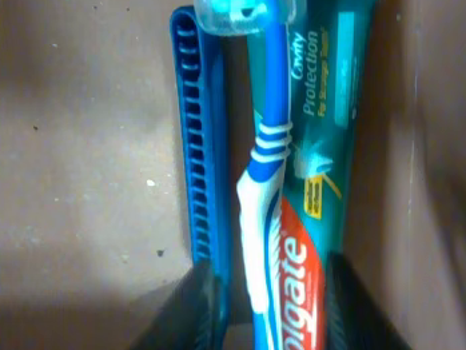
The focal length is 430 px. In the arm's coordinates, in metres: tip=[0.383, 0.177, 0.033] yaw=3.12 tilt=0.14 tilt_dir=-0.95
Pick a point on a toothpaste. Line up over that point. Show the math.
Toothpaste: pixel (327, 36)
Spot straight below the gripper: (258, 241)
Gap right in the image ~ 0.015 m
Gap up in the image ~ 0.050 m
Image right, in the arm's axes = (cos(yaw), sin(yaw)) = (cos(3.12), sin(3.12)) = (-1.000, 0.022)
Image up, in the arm's axes = (-sin(yaw), cos(yaw)) = (-0.022, -1.000)
Move = gap right * image right + gap up * image up = 0.015 * (-1.000, 0.022) + 0.050 * (-0.022, -1.000) = (-0.016, -0.050) m
Target = tip + move = (0.383, 0.177) + (-0.016, -0.050) = (0.367, 0.127) m
Distance to move = sqrt((-0.016)**2 + (-0.050)**2) = 0.052 m
Lined up before the move (within 0.02 m)? 0.052 >= 0.02, so no
